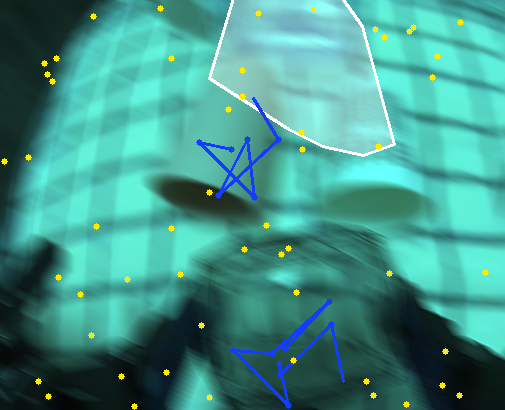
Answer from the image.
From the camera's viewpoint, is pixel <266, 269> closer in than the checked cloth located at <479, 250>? yes
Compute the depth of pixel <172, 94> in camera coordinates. 292mm or so.
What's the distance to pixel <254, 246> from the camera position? The camera is 103mm from pixel <254, 246>.
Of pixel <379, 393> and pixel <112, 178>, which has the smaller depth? Pixel <379, 393> is nearer the lens.
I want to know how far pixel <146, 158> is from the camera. The depth is 275mm.
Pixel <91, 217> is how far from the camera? 267mm, roughly.
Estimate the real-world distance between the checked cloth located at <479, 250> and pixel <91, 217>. Straight line: 323mm.
